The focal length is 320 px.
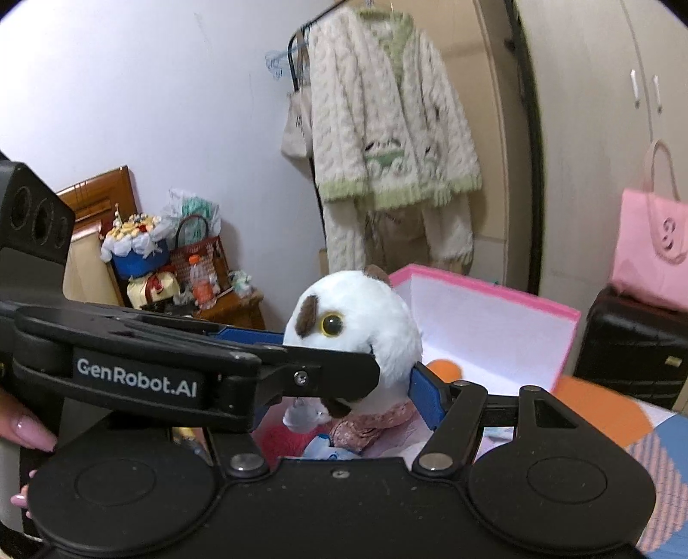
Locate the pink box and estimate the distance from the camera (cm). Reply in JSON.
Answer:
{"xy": [493, 300], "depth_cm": 29.8}

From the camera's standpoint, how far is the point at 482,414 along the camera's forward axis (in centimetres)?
8.3

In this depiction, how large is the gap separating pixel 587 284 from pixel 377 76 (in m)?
0.866

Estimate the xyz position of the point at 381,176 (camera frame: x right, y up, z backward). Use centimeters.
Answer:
(11.5, 32.9, -82.6)

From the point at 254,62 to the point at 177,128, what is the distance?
1.446ft

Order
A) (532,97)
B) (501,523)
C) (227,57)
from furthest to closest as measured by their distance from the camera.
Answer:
(227,57) → (532,97) → (501,523)

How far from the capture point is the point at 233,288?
1070mm

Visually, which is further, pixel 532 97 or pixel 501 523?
pixel 532 97

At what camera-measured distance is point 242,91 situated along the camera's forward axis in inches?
42.95

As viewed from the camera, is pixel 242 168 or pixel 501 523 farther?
pixel 242 168

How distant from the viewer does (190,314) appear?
940mm

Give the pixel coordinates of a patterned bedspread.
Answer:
[624, 431]

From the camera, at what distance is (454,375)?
0.997ft

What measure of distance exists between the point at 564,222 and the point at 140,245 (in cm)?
130.4

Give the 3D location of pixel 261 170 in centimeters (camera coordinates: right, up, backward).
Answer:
(-33.2, 54.8, -127.3)

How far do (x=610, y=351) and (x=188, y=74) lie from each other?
5.523 feet

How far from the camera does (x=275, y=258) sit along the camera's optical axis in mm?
1439

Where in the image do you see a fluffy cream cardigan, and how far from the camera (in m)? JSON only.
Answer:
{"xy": [387, 129], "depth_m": 0.776}

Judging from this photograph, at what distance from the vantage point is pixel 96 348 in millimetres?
60

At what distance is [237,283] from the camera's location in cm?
108.7
